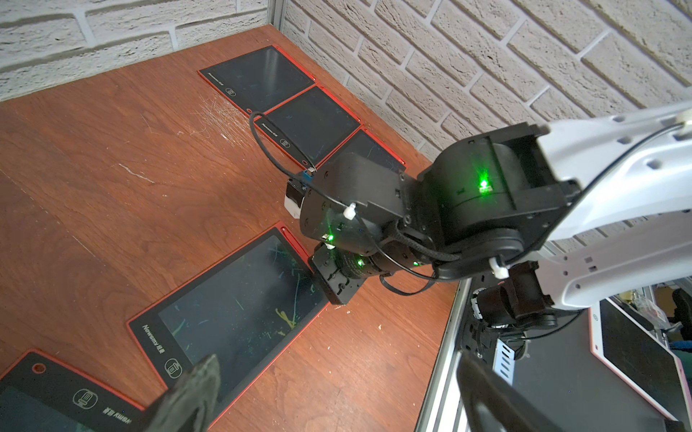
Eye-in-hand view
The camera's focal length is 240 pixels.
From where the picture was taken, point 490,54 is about 45.3 centimeters away.
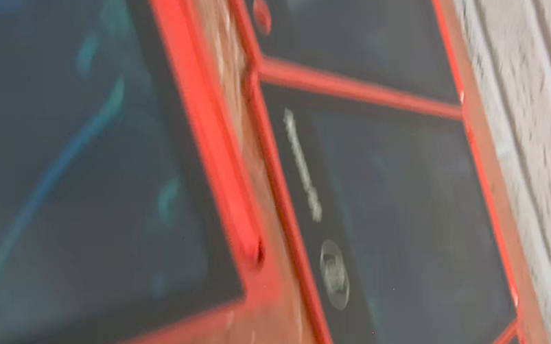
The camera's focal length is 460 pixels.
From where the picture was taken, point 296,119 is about 17.8 centimeters away.
